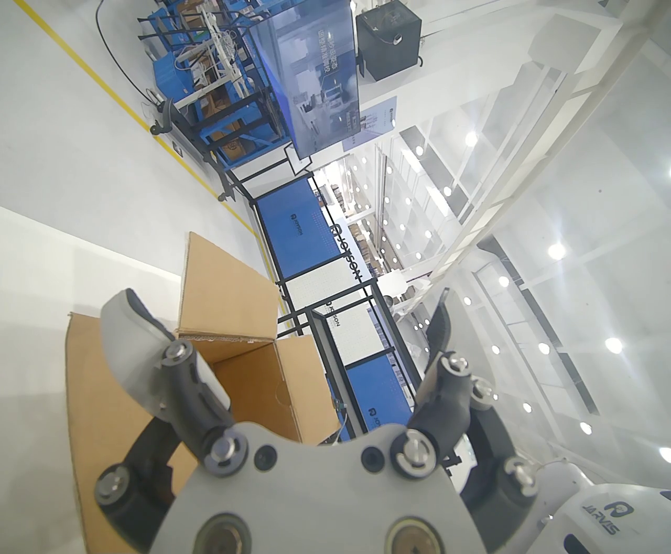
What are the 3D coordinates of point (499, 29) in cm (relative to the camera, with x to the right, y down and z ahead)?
(238.3, -336.3, 300.4)

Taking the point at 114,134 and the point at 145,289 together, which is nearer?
the point at 145,289

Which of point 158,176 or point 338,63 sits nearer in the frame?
point 158,176

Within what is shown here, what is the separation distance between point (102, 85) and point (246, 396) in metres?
2.187

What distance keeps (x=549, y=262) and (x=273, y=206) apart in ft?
16.823

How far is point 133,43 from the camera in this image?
2.106m

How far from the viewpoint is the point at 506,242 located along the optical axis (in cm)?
530.5

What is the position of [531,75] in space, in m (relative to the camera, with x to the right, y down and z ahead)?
(3.167, -3.097, 3.451)

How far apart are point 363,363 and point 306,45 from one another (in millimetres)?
3118

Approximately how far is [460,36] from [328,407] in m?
4.724

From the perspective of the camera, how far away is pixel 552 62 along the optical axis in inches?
110.50

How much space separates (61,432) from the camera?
9.73 inches

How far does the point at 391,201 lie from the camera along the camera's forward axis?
6392 millimetres

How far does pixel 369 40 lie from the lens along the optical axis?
9.132 ft

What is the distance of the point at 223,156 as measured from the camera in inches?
113.75

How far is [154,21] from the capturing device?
92.75 inches
